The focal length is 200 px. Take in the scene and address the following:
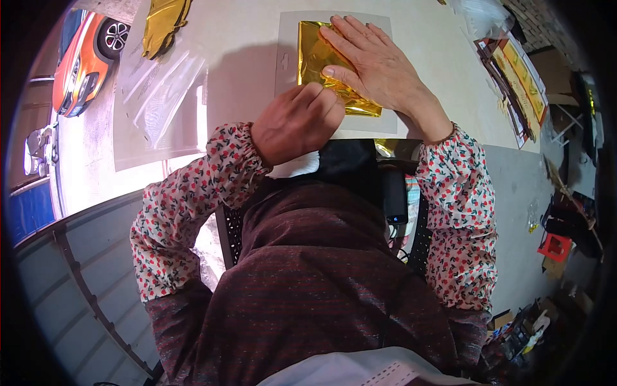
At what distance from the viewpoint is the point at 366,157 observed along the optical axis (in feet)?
1.398

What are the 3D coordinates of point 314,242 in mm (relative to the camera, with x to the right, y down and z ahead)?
(4, 79, 304)

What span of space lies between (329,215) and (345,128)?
147mm

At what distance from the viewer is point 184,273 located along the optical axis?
199mm

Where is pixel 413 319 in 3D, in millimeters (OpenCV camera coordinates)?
(115, 145, 167)

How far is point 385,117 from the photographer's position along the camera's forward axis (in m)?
0.235

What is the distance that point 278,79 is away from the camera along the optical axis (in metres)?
0.232

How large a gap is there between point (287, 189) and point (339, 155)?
0.136 meters

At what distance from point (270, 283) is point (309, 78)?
0.261 meters

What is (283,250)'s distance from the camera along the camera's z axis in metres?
0.269

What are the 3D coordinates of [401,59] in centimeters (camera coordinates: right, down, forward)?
(11.5, -16.9, 19.1)

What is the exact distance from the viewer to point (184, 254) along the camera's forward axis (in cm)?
22.5

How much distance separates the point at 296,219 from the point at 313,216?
29 mm

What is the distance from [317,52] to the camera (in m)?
0.215

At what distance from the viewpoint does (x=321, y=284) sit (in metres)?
0.215

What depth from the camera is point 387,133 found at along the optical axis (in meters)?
0.240

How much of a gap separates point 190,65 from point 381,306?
17.52 inches

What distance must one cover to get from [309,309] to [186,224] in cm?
18.8
